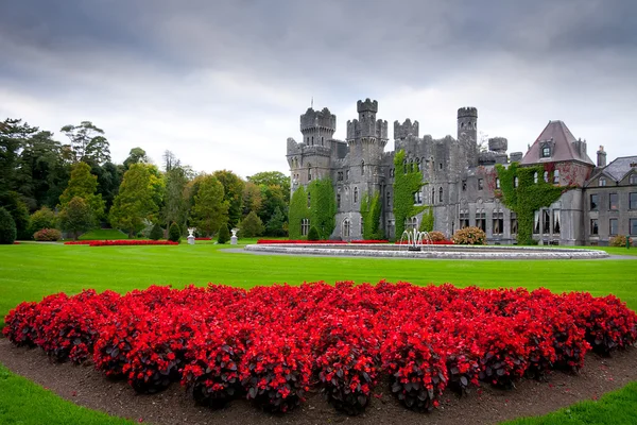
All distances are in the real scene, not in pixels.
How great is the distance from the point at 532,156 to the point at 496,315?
4693 centimetres

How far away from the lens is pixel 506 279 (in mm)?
17953

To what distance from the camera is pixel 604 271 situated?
2089cm

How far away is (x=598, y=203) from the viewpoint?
164 feet

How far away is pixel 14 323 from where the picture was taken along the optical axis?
9.59 meters

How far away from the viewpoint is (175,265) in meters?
24.1

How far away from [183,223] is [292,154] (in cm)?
1791

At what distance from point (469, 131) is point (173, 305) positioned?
54.8 meters

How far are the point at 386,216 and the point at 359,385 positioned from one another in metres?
59.7

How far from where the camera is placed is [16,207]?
52500 mm

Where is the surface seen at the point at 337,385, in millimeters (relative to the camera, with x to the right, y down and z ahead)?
(222, 2058, 6484)

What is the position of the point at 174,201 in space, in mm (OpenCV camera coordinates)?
(-18480, -1432, 69812)

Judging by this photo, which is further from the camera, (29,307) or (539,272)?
(539,272)

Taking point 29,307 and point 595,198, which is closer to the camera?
point 29,307

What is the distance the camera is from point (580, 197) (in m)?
50.8

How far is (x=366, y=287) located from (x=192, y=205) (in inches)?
2689

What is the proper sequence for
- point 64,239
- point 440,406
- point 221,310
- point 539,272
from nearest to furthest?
point 440,406, point 221,310, point 539,272, point 64,239

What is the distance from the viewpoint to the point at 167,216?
70188 millimetres

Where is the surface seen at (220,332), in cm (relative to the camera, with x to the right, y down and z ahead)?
(-127, 155, 705)

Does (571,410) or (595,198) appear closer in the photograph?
(571,410)

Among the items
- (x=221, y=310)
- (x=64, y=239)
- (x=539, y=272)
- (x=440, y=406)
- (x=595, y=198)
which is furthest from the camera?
(x=64, y=239)

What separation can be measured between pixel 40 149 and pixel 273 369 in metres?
74.8

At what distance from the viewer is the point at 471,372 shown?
7176 mm
